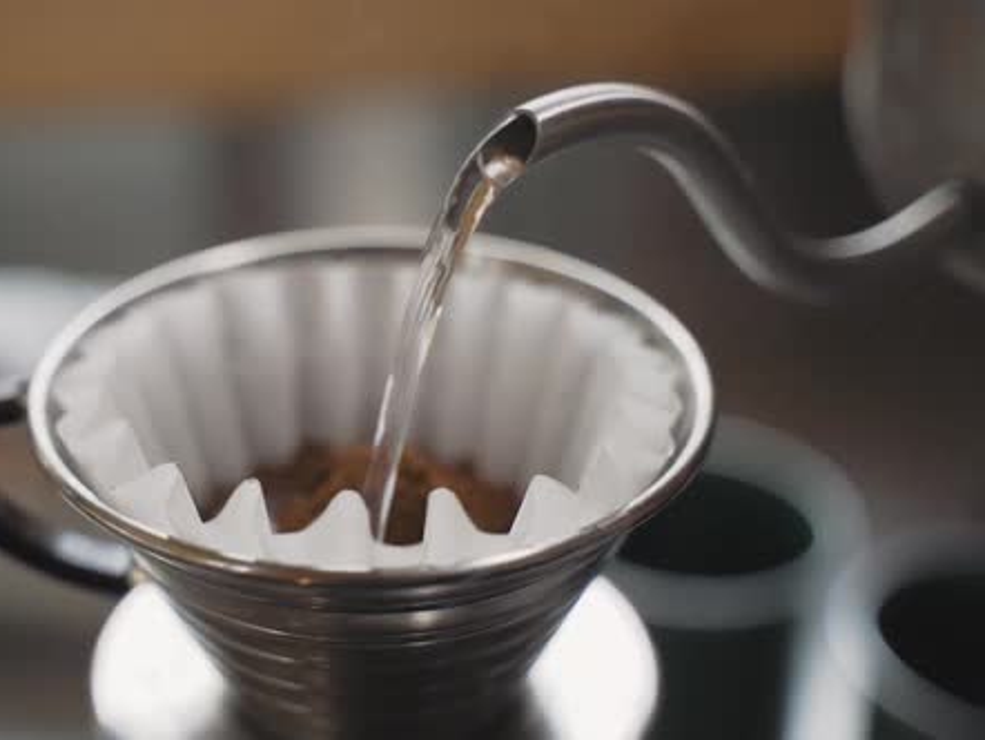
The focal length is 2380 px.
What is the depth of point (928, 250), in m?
0.383
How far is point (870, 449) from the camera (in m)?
0.505
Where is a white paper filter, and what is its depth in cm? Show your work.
Location: (330, 384)
Opposite edges: (59, 406), (678, 406)
Size in the image = 678 − 59 = 619 px
Real size ≈ 10.5 cm
Depth = focal length × real size / size in the image = 2380 × 10.5 / 619 = 40.4 cm
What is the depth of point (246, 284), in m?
0.410
